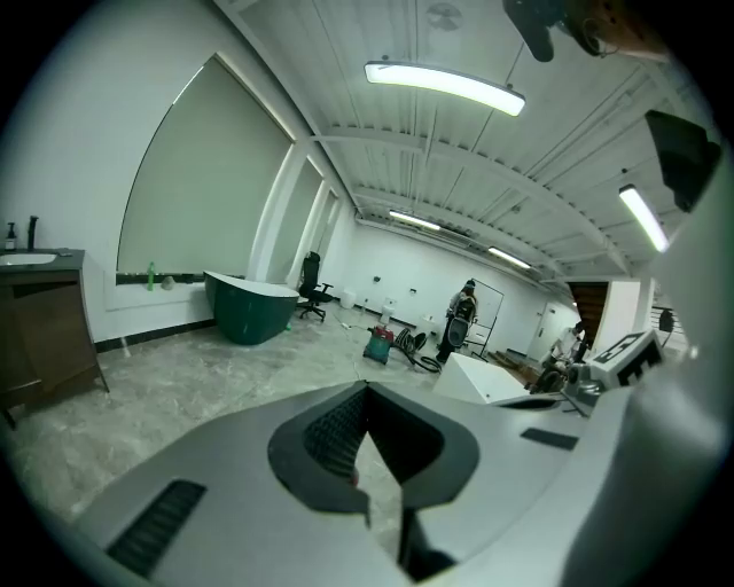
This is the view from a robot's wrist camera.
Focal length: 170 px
1. Report the depth difference of the spot at pixel <354, 253> with respect to the spot at pixel <469, 165>.
(A) 3.6 metres (B) 1.9 metres
(A) 3.6 metres
2. Where along the depth axis is the spot at pixel <282, 253>, counting from the camera?
(A) 1.7 metres (B) 2.7 metres
(B) 2.7 metres
3. Need the closer of the spot at pixel <304, 219> and the spot at pixel <482, 330> to the camera.
(A) the spot at pixel <482, 330> (B) the spot at pixel <304, 219>
(B) the spot at pixel <304, 219>
4. Would you say the spot at pixel <377, 253> sits under 3.7 metres away from the camera?
(A) Yes (B) No
(B) No
5. What's the range from the camera to the spot at pixel <311, 282>?
(A) 3.1 metres (B) 14.4 metres (C) 31.0 metres (D) 6.7 metres
(A) 3.1 metres
6. how far is it the spot at pixel <469, 165> to the spot at pixel <311, 282>
(A) 0.4 metres (B) 0.8 metres (C) 1.6 metres (D) 3.0 metres
(D) 3.0 metres
